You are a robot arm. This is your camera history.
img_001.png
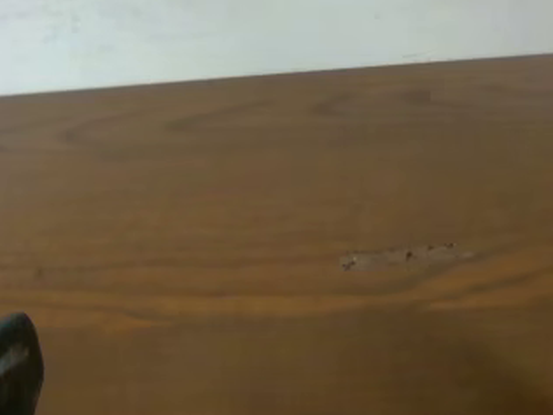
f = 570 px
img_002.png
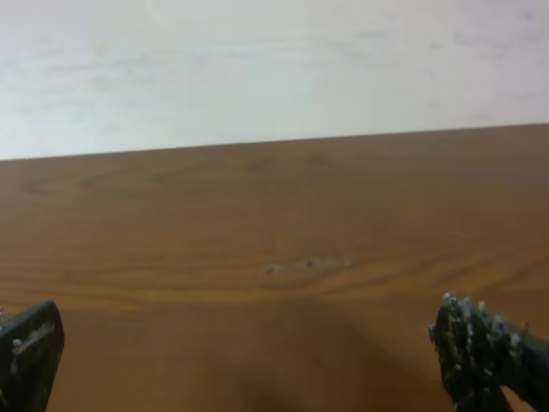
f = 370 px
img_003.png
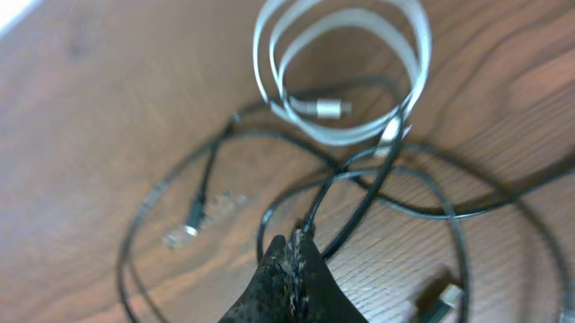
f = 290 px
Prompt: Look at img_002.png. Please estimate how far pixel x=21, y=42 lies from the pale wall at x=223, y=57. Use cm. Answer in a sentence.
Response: It comes to 28.7 centimeters.

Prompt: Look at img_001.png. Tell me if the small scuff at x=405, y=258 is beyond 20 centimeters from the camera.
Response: yes

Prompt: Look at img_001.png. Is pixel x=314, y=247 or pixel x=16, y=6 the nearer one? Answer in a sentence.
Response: Pixel x=314, y=247 is in front.

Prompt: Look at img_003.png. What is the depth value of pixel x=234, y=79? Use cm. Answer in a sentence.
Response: I'd estimate 24.0 centimeters.

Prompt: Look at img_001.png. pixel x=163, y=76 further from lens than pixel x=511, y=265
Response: yes

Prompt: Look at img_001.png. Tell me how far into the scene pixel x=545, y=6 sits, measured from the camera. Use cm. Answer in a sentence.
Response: I'd say 51.2 centimeters.

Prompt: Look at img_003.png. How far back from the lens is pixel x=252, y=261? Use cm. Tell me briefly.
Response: 22.0 centimeters.

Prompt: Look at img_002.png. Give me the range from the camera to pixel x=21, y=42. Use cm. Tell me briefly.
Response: About 48.7 centimeters from the camera.

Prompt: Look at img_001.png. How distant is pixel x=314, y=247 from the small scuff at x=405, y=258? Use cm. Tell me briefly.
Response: approx 5.8 centimeters

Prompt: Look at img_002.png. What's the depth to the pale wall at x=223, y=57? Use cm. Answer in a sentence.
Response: That's 51.2 centimeters.

